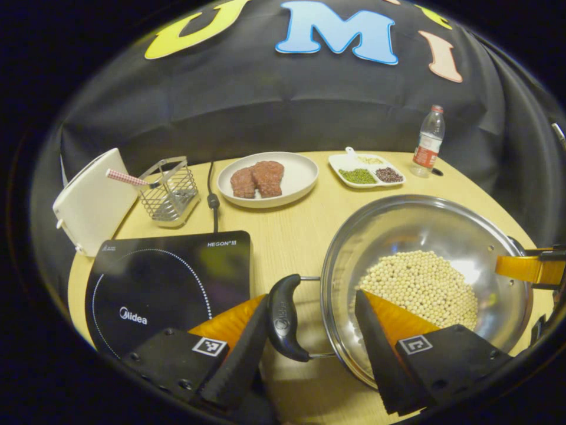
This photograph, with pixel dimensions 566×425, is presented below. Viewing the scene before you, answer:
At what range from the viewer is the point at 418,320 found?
0.240ft

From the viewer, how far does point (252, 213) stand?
340mm

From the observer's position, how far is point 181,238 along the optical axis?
221 mm

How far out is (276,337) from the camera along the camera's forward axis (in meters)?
0.105

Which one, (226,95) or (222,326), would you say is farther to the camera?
(226,95)

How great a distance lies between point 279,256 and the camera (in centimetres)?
25.9

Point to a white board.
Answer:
(94, 200)

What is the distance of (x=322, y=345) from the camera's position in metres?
0.153

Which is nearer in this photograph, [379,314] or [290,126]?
[379,314]

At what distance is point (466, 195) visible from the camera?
0.331 m

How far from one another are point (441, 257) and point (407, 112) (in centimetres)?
54.4

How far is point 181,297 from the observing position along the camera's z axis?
0.155 meters

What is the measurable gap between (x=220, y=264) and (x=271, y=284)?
74mm

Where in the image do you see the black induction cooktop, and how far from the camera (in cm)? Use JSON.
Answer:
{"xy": [166, 283], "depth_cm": 16.8}

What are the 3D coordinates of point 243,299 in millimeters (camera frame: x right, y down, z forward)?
(-39, 90, 156)

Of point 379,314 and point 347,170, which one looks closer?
point 379,314

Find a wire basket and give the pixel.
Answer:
(171, 192)

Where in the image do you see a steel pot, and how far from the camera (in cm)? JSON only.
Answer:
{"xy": [425, 278], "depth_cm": 17.5}

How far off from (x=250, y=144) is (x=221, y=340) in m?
0.540

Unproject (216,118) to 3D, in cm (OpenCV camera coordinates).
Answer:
(-19.7, -29.3, 44.7)

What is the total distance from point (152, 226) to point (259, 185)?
252mm
